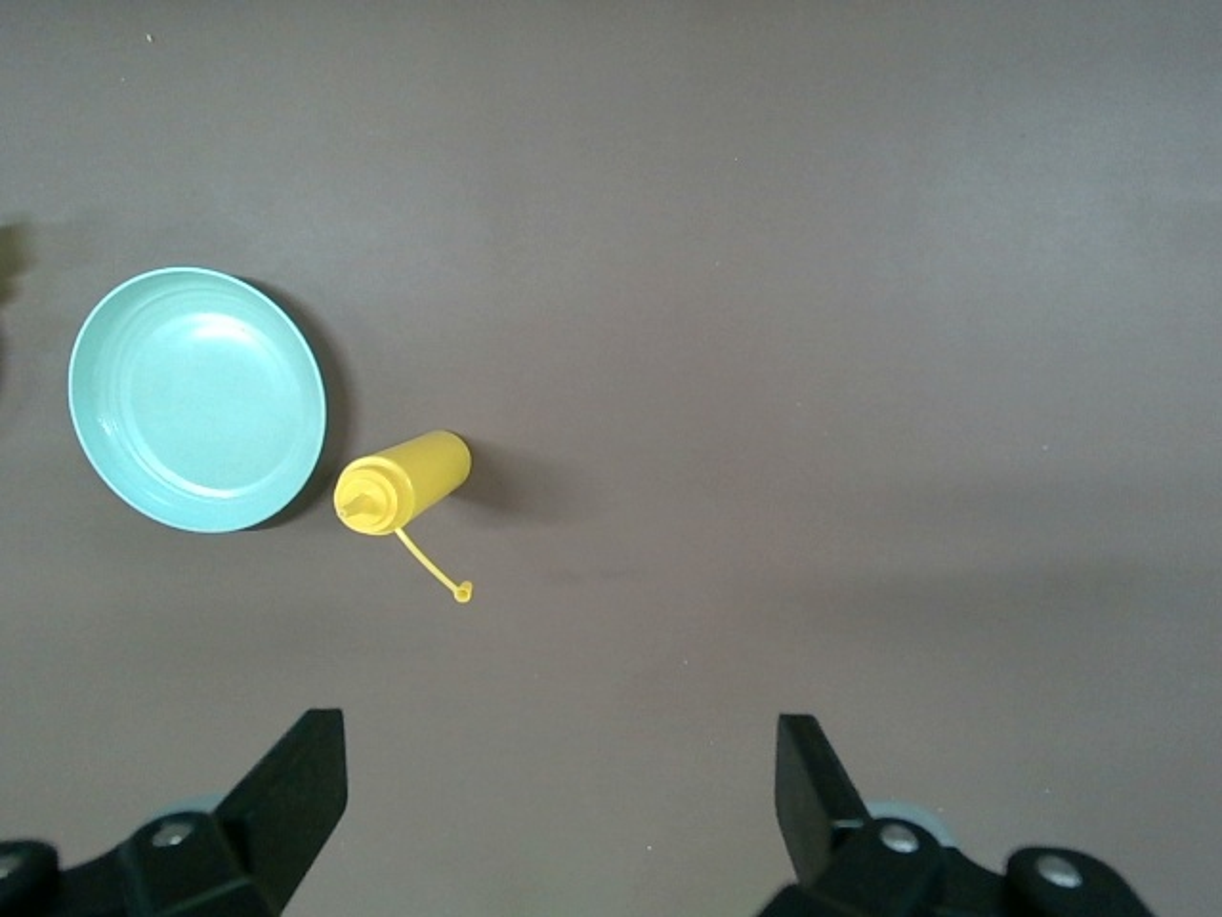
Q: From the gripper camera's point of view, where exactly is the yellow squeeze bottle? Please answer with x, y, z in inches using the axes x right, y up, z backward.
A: -5.0, -0.5, -16.9
